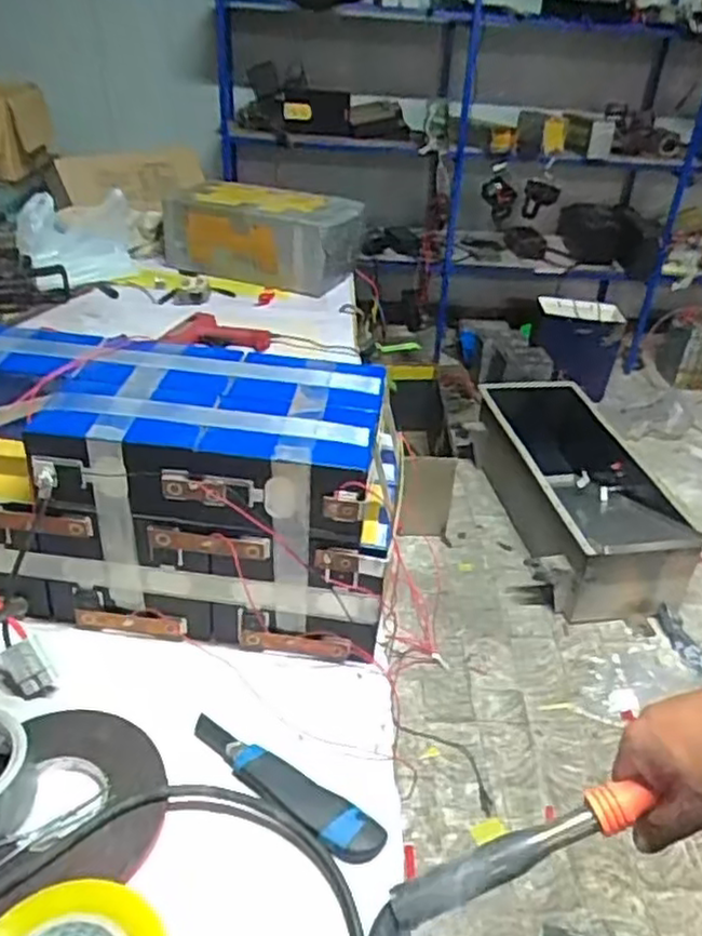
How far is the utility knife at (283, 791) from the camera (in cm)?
63.0
